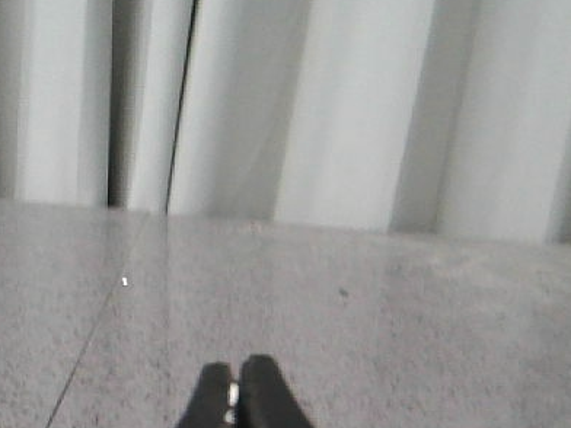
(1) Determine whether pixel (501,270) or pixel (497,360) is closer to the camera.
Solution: Pixel (497,360)
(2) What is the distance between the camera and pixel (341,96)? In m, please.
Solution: 0.730 m
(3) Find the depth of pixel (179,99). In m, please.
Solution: 0.704 m
